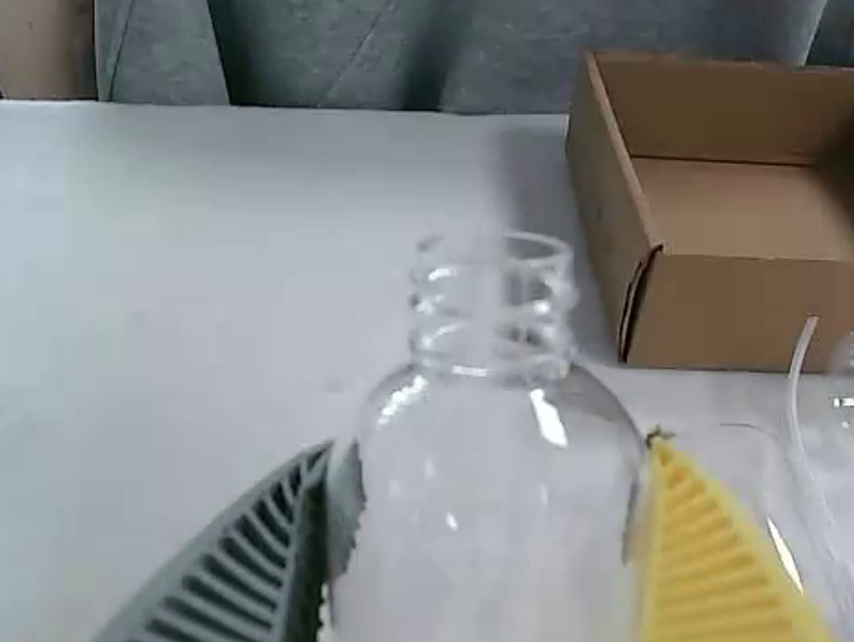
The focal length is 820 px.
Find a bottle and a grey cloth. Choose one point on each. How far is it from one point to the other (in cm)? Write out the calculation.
Bottle: pixel (482, 490), depth ≈ 11.4 cm
Grey cloth: pixel (317, 2), depth ≈ 43.8 cm
Offset across the image ≈ 21.3 cm
Depth offset = 43.8 - 11.4 = 32.4 cm
Straight-line distance = √(offset across the image² + depth offset²) = √(21.3² + 32.4²) = 38.8 cm
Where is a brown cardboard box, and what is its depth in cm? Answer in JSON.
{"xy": [756, 199], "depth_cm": 42.4}
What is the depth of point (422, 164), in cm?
42.7
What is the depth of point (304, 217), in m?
0.38
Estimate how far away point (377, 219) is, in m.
0.38
